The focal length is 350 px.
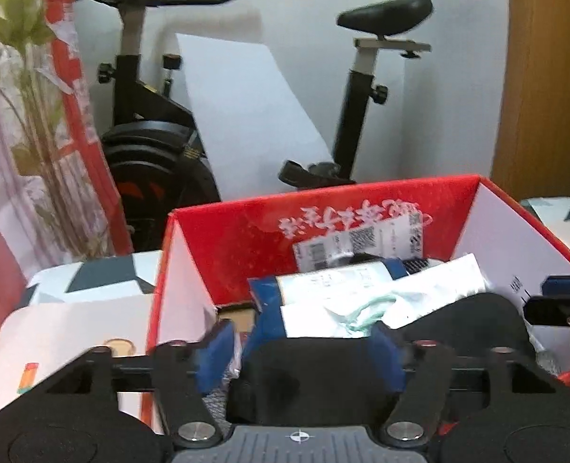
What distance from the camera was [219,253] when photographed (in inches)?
12.67

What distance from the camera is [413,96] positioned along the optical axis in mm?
1068

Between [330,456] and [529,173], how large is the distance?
82.5cm

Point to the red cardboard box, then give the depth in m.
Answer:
(232, 227), 0.310 m

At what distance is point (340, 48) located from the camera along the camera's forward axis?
1.029 m

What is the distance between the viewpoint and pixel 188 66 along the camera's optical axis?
75.8 cm

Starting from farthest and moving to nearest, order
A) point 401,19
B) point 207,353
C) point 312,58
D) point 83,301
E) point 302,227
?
point 312,58 > point 401,19 > point 83,301 > point 302,227 > point 207,353

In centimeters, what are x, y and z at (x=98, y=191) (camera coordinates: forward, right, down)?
(69.6, -40.8, -9.0)

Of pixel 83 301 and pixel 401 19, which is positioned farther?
pixel 401 19

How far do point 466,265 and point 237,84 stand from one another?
2.534 ft

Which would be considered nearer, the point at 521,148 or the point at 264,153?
the point at 521,148

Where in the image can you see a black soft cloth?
(464, 319)

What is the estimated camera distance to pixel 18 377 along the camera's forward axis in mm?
292

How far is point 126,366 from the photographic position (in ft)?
0.290

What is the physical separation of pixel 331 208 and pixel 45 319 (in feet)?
1.240

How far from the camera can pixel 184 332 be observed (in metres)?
0.237

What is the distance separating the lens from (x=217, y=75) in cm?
81.8

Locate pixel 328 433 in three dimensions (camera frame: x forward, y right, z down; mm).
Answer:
(58, 8, 38)

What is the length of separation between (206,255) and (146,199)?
2.190ft
